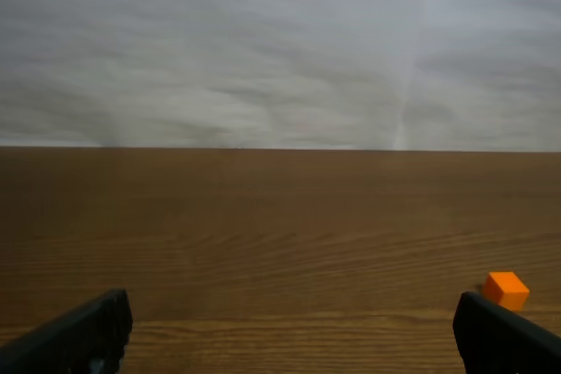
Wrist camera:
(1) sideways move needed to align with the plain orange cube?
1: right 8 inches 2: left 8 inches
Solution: 1
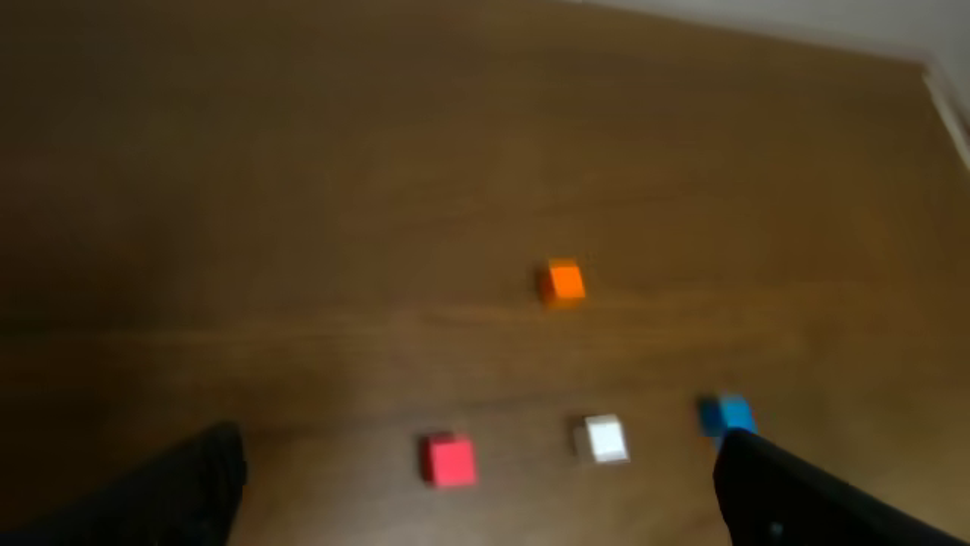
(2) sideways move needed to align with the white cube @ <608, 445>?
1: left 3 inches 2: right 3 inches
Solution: 2
